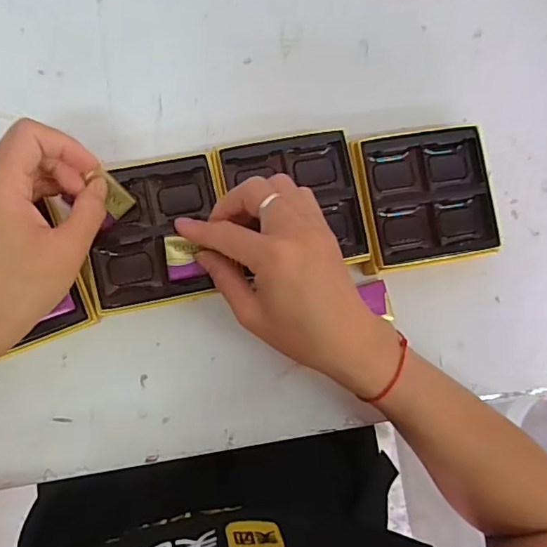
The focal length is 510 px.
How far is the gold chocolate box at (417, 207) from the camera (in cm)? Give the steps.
Opposite edges: (415, 131), (438, 262)
Physical size ≈ 9.9 cm
Size in the image = sqrt((438 - 415)^2 + (262 - 131)^2) = 133 px
Distance = focal length * physical size / size in the image = 510 * 9.9 / 133 = 38.0 cm
